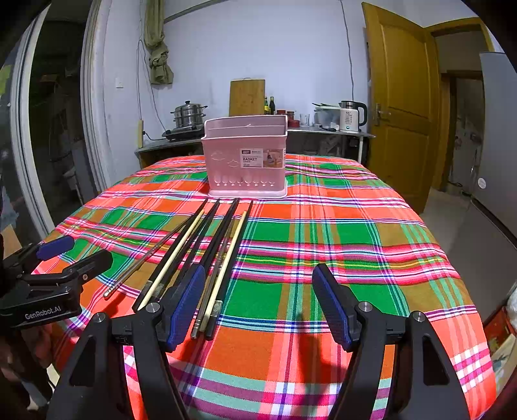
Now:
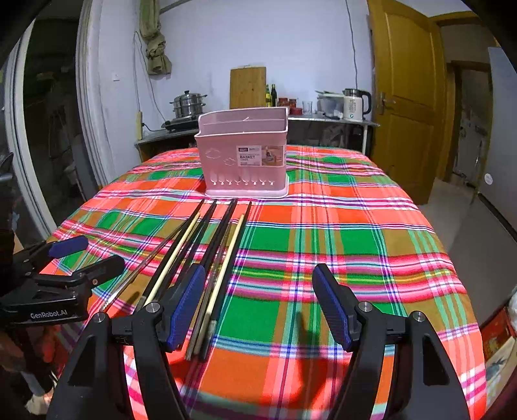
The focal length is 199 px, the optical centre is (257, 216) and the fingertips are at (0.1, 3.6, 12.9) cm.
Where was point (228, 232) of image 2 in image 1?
[232, 226]
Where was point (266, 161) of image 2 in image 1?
[267, 163]
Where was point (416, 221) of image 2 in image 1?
[408, 217]
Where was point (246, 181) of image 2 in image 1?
[247, 182]
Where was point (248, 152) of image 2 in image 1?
[250, 154]
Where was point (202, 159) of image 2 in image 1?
[207, 161]
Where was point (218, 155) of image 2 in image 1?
[223, 157]
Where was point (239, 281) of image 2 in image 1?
[243, 267]
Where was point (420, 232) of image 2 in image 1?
[413, 226]
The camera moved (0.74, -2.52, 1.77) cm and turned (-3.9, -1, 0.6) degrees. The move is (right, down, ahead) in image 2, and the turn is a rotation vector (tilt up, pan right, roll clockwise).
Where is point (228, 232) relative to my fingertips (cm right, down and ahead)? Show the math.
Same point in image 1: (232, 226)
Lens distortion: small
Corrected for the turn = (232, 226) rotated by (3.9, 1, -0.6) degrees = (236, 213)
Parallax in y = 213 - 232 = -19 px
Pixels from centre = 213 - 216 = -3 px
Depth = (focal length * move down - pixels from centre * move ahead) / parallax = (199 * (-2.52) - (-3) * 1.77) / (-19) = (-501.48 - (-5.31)) / (-19) = -496.17 / (-19) = 26.1 cm
Right of the camera = (x - centre x) * depth / focal length = (228 - 257) * 26.1 / 199 = -3.8 cm
Down from the camera = (y - centre y) * depth / focal length = (232 - 216) * 26.1 / 199 = 2.1 cm
Offset = (right, down, depth) - fingertips = (-3.8, 2.1, 26.1) - (0.1, 3.6, 12.9) = (-3.9, -1.5, 13.2) cm
Would closing now pinch that exact spot? no
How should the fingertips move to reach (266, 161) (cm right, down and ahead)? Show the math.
Same point in image 1: (267, 163)
Lens distortion: small
Corrected for the turn = (267, 163) rotated by (3.9, 1, -0.6) degrees = (270, 148)
Parallax in y = 148 - 161 = -13 px
Pixels from centre = 148 - 216 = -68 px
Depth = (focal length * move down - pixels from centre * move ahead) / parallax = (199 * (-2.52) - (-68) * 1.77) / (-13) = (-501.48 - (-120.36)) / (-13) = -381.12 / (-13) = 29.3 cm
Right of the camera ≈ 1.3 cm
Down from the camera ≈ -8.4 cm
Offset = (right, down, depth) - fingertips = (1.3, -8.4, 29.3) - (0.1, 3.6, 12.9) = (1.2, -12.0, 16.4) cm
Would closing now pinch that exact spot? no
